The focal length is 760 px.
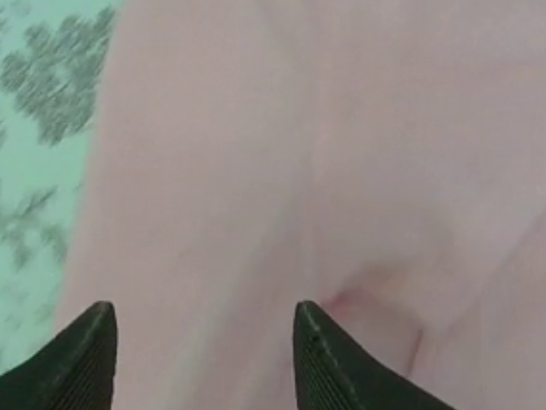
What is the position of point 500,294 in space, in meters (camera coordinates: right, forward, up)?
(0.075, 0.254, -0.030)

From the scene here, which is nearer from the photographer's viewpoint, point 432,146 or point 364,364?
point 364,364

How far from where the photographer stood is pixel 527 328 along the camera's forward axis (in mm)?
251

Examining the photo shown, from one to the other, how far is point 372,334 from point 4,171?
16.0 centimetres

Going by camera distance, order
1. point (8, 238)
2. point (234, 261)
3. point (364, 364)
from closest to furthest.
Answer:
point (364, 364), point (234, 261), point (8, 238)

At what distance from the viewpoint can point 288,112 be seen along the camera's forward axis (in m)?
0.278

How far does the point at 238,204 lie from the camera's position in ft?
0.907

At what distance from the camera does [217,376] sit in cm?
26.9

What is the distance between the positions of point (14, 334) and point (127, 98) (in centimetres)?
10.3

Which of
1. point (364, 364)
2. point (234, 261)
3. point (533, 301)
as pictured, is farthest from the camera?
point (234, 261)

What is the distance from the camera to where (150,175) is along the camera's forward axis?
11.24 inches

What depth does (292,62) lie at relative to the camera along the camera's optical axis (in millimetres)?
281

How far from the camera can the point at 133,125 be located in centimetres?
29.0

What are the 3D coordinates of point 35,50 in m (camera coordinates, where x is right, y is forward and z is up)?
(-0.098, 0.306, 0.064)

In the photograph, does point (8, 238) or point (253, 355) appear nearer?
point (253, 355)

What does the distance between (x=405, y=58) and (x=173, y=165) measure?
0.093 m

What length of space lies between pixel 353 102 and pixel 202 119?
57 millimetres

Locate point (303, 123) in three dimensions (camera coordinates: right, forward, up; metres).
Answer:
(0.011, 0.276, 0.029)

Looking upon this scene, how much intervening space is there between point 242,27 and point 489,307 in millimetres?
135

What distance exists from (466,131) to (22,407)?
0.677ft

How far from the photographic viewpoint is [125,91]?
0.961ft

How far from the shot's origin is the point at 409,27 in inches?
10.77

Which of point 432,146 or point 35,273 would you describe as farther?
point 35,273
